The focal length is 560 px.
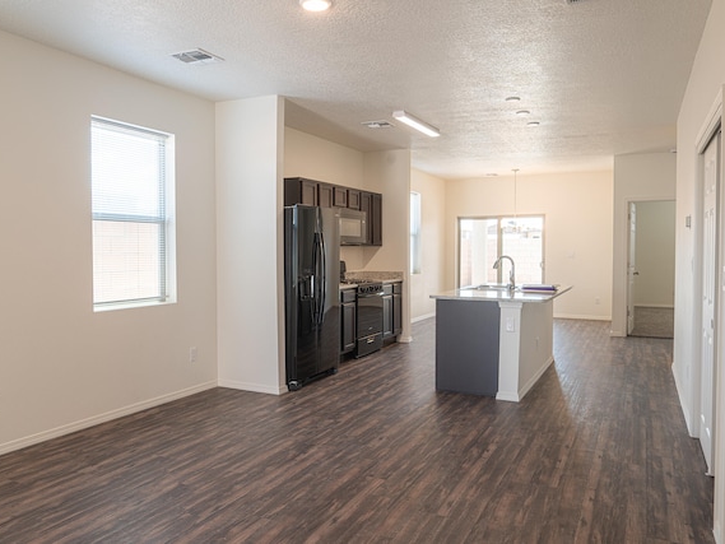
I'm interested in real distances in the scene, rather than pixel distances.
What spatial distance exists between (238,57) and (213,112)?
4.36 ft

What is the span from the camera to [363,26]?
11.6 feet

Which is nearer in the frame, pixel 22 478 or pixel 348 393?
pixel 22 478

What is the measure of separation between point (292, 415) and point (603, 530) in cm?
249

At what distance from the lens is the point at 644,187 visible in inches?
331

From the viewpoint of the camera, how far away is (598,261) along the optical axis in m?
10.5

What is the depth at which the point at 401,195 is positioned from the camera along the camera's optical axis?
7912 mm

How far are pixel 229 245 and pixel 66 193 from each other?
1.62m

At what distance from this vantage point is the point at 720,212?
286cm

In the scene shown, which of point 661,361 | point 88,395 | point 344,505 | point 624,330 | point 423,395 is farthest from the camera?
point 624,330

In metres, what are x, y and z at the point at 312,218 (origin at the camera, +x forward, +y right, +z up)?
(5.36, -0.48, 0.51)

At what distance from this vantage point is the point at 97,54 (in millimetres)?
3979

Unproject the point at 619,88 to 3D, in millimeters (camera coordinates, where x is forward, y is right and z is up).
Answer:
(4999, 2261, 1613)

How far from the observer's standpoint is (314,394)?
17.0 feet

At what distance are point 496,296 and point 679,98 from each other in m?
2.55

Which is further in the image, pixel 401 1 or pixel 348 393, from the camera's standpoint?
pixel 348 393

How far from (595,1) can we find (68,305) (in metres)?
3.95

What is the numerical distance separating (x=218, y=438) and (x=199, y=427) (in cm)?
32

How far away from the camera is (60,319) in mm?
3937

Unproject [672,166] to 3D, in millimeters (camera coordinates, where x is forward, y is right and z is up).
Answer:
(8262, 4485, 1533)

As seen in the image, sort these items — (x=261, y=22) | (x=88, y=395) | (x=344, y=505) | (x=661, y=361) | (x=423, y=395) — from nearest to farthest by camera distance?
1. (x=344, y=505)
2. (x=261, y=22)
3. (x=88, y=395)
4. (x=423, y=395)
5. (x=661, y=361)

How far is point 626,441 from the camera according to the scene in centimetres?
394

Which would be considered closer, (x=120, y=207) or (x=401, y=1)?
(x=401, y=1)
